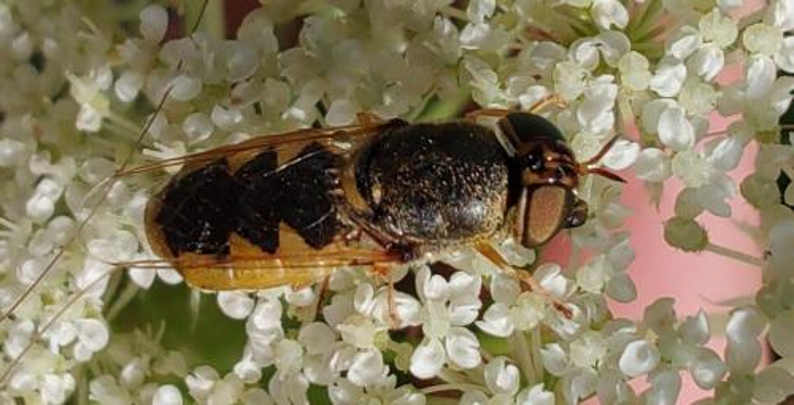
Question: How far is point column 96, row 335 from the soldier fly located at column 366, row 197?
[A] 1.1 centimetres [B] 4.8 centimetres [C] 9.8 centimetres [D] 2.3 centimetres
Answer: A

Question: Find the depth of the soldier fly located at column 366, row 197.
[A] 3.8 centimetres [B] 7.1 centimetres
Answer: B

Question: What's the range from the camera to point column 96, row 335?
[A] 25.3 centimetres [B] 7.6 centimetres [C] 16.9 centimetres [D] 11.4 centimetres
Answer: B

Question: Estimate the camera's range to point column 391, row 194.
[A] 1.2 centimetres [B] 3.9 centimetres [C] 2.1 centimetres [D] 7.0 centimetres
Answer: D

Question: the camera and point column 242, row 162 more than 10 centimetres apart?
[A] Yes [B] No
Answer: B

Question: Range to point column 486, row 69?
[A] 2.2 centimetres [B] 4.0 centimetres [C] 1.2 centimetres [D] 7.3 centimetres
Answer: D

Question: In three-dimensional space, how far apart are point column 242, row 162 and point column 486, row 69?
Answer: 0.8 centimetres

